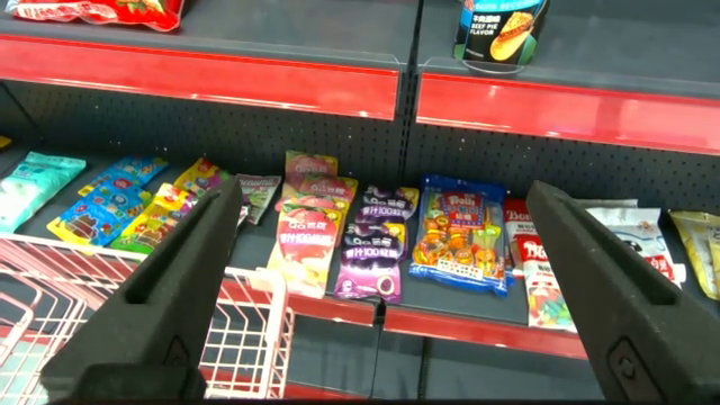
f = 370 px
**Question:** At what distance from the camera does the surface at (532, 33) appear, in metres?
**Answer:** 0.267

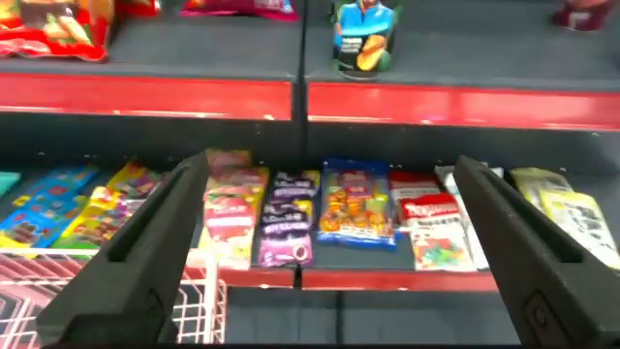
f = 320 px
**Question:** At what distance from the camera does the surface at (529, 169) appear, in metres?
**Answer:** 0.813

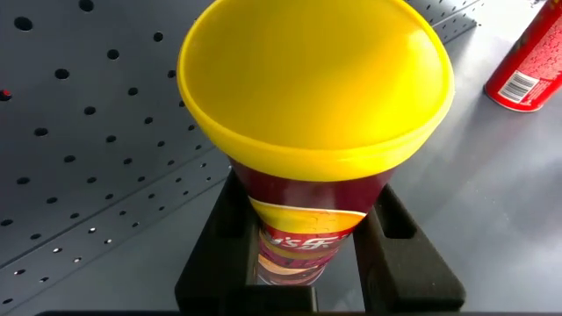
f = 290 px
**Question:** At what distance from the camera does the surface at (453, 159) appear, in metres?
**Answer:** 0.298

